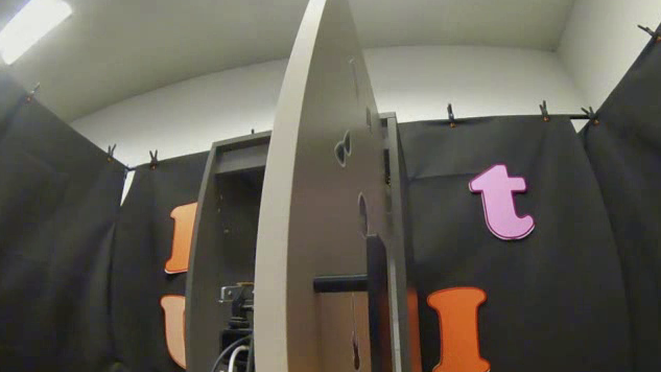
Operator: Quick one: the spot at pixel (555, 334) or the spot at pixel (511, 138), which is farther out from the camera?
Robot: The spot at pixel (511, 138).
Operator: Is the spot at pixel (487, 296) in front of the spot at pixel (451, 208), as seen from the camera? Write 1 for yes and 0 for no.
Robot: 1
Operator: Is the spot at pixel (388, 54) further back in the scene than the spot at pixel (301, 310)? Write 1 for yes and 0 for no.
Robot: 1
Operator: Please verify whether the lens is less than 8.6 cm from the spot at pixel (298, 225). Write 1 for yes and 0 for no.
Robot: 0
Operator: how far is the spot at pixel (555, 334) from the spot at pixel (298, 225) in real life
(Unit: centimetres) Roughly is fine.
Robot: 84 cm.
